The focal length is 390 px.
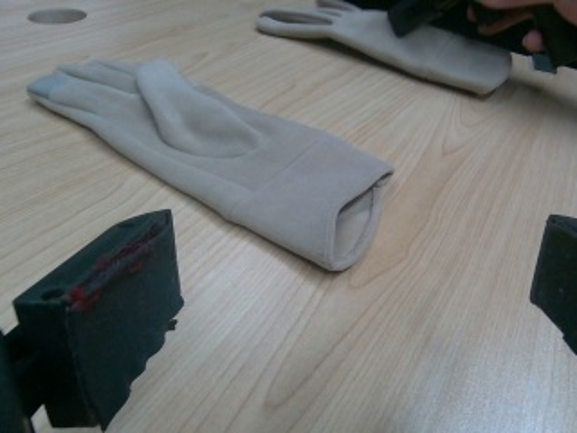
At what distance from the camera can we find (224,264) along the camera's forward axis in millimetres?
173

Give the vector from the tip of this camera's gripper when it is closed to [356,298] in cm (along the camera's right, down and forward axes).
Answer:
(1.0, 2.6, 4.8)

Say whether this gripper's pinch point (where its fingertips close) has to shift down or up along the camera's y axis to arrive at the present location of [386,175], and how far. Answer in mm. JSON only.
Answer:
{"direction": "up", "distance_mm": 30}

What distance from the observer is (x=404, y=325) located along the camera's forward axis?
0.497 feet

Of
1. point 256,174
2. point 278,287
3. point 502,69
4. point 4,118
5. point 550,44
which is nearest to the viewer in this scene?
point 278,287

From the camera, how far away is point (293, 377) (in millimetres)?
136

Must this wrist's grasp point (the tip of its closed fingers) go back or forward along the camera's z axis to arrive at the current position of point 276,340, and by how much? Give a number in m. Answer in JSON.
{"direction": "forward", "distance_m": 0.034}

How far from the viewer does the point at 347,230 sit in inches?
7.48

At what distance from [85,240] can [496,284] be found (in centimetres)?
18.4

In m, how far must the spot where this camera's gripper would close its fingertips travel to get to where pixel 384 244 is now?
0.08

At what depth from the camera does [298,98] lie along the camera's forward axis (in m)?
0.29

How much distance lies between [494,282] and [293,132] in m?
0.14

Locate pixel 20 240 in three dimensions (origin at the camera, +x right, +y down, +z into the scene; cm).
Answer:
(-11.6, 1.1, 17.9)

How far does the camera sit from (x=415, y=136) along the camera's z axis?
0.26 meters

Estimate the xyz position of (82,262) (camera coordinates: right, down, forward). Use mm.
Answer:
(-36, 8, 72)

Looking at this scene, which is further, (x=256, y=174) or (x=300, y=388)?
(x=256, y=174)

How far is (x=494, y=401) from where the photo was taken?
0.13 m

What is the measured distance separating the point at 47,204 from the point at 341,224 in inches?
5.59

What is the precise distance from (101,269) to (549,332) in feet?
0.54

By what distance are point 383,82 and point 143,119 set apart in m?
0.19

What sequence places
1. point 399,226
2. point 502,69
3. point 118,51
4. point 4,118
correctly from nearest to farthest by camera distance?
point 399,226 → point 4,118 → point 502,69 → point 118,51

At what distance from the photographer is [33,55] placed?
32.7cm

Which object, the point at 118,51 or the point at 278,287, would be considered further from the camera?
the point at 118,51

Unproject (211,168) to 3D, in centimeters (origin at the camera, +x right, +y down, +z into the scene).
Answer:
(-4.2, -2.6, 22.1)

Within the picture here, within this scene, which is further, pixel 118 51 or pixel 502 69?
pixel 118 51

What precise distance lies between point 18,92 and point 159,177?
145mm

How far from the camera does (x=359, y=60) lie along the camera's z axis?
1.157ft
